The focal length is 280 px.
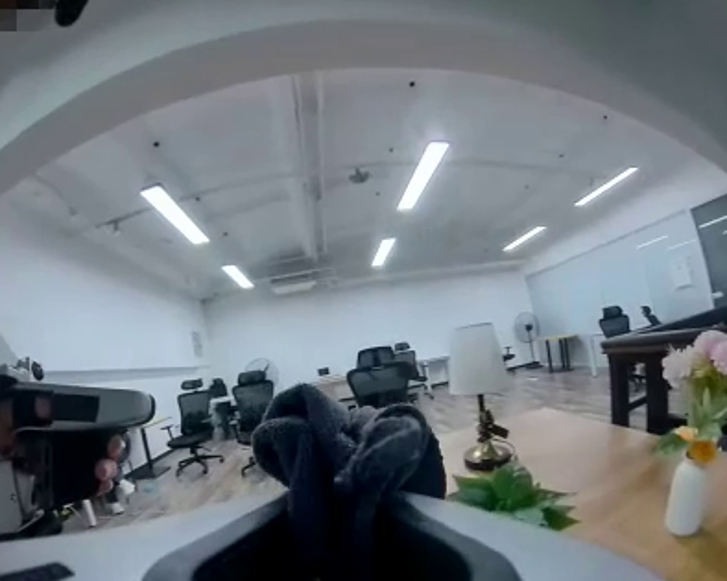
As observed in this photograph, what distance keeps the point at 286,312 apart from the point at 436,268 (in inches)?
133.53

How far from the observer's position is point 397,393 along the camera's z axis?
210.3cm

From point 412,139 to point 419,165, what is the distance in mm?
945

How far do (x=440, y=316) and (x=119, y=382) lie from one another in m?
5.878

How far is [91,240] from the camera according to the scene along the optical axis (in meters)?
2.589

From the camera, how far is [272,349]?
18.198 feet

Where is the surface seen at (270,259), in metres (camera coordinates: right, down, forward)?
(-1.855, -0.671, 5.488)

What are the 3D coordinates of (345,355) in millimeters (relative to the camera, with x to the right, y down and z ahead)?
(-359, 1335, 5661)

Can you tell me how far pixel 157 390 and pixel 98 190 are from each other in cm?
291.6

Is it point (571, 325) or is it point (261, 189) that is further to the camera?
point (571, 325)

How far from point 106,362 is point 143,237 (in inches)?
68.93

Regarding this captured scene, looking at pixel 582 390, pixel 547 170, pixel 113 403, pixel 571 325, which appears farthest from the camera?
pixel 571 325

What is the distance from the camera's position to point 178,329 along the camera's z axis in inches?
175.00

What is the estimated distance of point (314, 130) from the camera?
2.718 meters

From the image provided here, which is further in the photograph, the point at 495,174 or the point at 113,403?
the point at 495,174

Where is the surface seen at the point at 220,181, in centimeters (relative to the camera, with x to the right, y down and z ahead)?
(-161.6, -132.4, 300.4)

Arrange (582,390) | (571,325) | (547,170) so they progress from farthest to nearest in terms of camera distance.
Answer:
(571,325) → (547,170) → (582,390)

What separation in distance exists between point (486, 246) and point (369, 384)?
553.7 cm

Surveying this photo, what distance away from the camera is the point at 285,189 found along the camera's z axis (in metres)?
3.638

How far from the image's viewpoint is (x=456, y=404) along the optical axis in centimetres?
410.0

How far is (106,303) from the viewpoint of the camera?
8.983ft

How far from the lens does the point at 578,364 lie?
468.3 centimetres

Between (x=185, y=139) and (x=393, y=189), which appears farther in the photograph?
(x=393, y=189)
